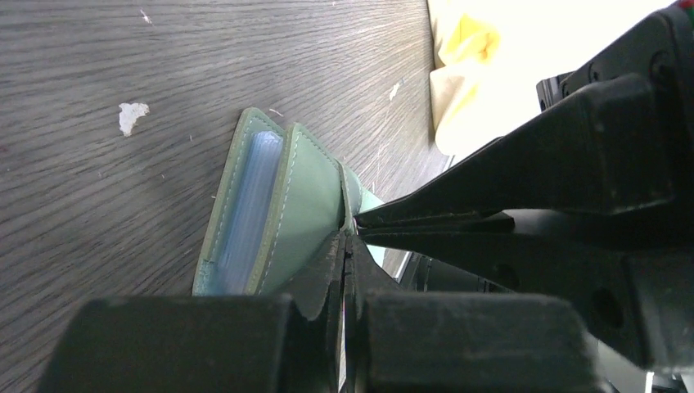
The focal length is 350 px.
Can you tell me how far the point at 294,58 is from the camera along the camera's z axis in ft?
0.527

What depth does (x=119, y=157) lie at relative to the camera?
9.0cm

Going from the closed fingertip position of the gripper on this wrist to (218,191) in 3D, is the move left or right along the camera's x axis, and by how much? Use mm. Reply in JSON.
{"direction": "left", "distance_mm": 42}

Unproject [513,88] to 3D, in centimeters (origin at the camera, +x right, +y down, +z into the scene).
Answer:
(19.7, -13.0, 41.4)

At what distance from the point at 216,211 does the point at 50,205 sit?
4.8 cm

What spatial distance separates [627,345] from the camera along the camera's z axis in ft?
0.209

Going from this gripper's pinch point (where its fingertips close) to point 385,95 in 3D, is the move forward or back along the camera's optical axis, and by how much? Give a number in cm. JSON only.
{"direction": "forward", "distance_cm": 12.8}

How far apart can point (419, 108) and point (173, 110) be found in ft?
1.026

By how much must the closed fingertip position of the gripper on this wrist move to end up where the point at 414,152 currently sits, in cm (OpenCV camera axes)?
(7.3, -6.6, 22.0)

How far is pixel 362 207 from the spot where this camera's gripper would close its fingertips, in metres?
0.026

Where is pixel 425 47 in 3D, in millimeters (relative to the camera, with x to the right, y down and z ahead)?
(86, -166, 387)

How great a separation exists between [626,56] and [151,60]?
112mm

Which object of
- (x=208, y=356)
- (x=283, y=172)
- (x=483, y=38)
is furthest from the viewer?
(x=483, y=38)

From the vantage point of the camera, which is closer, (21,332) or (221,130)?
(21,332)

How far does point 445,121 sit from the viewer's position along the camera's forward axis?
1.358 feet

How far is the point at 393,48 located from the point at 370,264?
9.28 inches

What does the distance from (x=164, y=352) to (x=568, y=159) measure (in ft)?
0.241

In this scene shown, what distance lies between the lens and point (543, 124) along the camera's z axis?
0.243 feet

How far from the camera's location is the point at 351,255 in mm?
113

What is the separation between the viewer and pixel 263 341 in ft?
0.104

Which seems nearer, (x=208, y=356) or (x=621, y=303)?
(x=208, y=356)

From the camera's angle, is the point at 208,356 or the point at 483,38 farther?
the point at 483,38

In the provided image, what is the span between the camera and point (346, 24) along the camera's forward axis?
0.207 metres

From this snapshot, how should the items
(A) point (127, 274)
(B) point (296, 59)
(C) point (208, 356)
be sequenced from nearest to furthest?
1. (C) point (208, 356)
2. (A) point (127, 274)
3. (B) point (296, 59)

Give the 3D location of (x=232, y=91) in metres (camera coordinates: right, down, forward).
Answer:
(-0.041, -0.038, 0.126)

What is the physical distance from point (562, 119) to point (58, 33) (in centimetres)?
10.8

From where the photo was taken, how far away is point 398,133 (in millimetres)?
313
